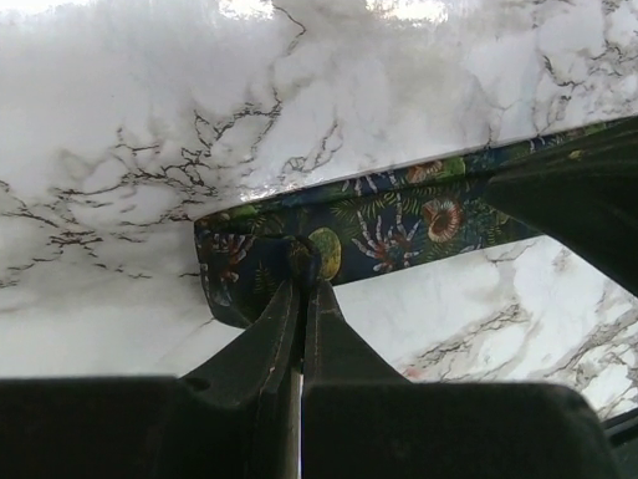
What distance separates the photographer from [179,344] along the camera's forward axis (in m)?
0.189

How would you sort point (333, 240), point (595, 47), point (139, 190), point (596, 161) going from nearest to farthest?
point (596, 161), point (139, 190), point (333, 240), point (595, 47)

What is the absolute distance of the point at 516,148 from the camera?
22.3cm

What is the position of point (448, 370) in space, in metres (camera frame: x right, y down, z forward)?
(0.069, 0.070, 0.260)

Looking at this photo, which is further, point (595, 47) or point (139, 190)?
point (595, 47)

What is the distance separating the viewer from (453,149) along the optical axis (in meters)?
0.211

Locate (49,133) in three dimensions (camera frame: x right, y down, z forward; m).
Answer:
(-0.081, -0.032, 0.146)

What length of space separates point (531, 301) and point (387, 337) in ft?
0.311

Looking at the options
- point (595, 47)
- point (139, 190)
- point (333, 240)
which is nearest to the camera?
point (139, 190)

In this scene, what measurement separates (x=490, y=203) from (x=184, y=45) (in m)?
0.116

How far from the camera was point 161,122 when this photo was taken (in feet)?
0.520

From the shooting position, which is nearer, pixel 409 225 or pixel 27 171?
pixel 27 171

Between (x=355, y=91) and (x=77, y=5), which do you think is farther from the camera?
(x=355, y=91)

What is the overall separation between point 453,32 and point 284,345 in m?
0.154

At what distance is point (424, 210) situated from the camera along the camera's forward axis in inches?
8.01

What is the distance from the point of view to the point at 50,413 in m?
0.033

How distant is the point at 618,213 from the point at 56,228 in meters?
0.172

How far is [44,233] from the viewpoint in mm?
155

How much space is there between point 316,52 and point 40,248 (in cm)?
11.3

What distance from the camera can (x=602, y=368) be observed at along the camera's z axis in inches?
12.87

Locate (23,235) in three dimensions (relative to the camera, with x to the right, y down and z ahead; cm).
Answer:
(-9.3, -0.1, 15.3)

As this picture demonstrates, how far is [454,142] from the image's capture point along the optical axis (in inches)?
8.28

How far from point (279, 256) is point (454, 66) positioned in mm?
111
